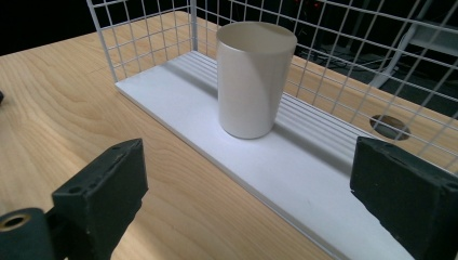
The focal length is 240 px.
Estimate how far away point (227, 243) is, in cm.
19.7
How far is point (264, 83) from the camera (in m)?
0.21
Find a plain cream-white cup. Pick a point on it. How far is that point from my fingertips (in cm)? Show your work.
Where the fingertips would meet: pixel (247, 143), depth ~ 11.2 cm
Plain cream-white cup: pixel (253, 81), depth ~ 20.5 cm
Ahead = object depth - fingertip depth = 20.5 - 11.2 = 9.3 cm
Right of the fingertips ~ 1.3 cm
Down from the fingertips ~ -4.8 cm
Total distance = sqrt(ahead**2 + right**2 + down**2) = sqrt(9.3**2 + 1.3**2 + (-4.8)**2) = 10.5 cm
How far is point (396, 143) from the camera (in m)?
0.29
